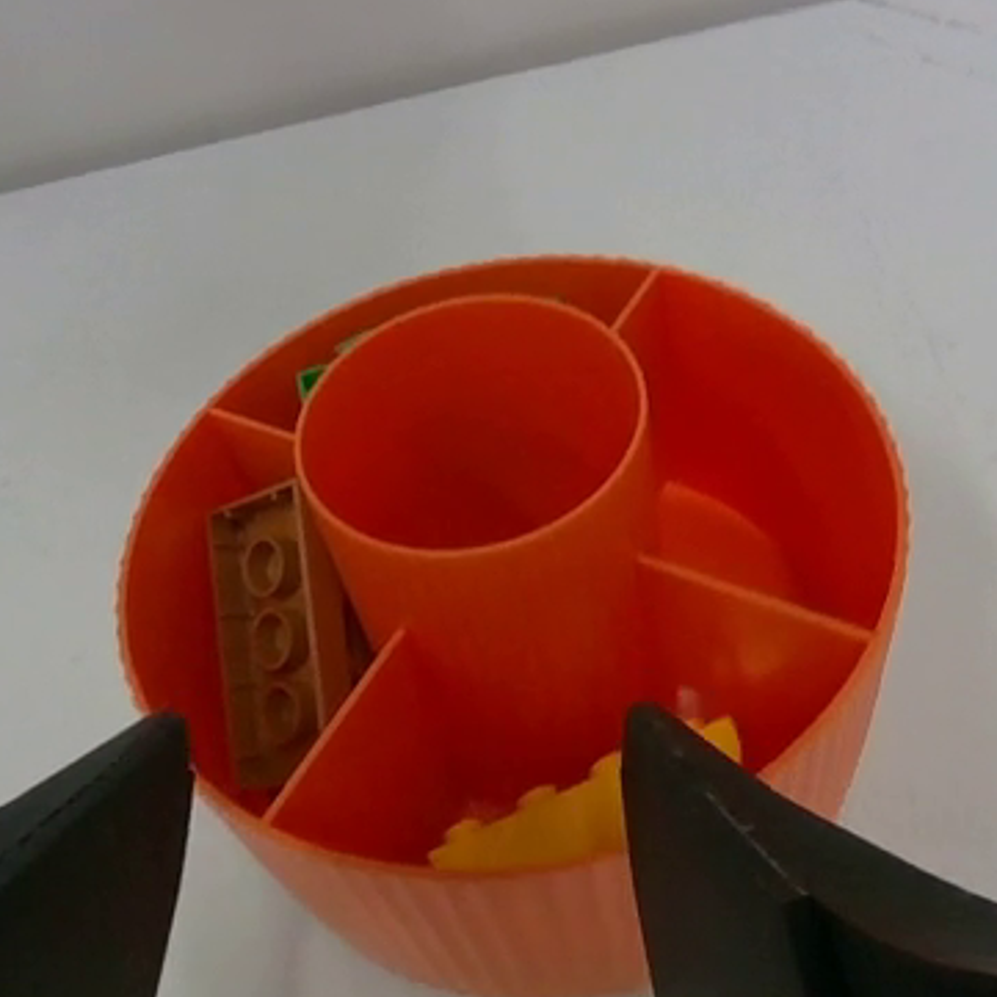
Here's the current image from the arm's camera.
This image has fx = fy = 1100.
From which side of the photo should a sideways-moving cover start so that the brown brick at pixel <280, 628> stays visible longer than the yellow brick at pixel <550, 818>, left or right?
Answer:
Right.
Which way should the wrist camera pan, right or left, to bring the brown brick at pixel <280, 628> to the middle of the image?
Answer:
Left.
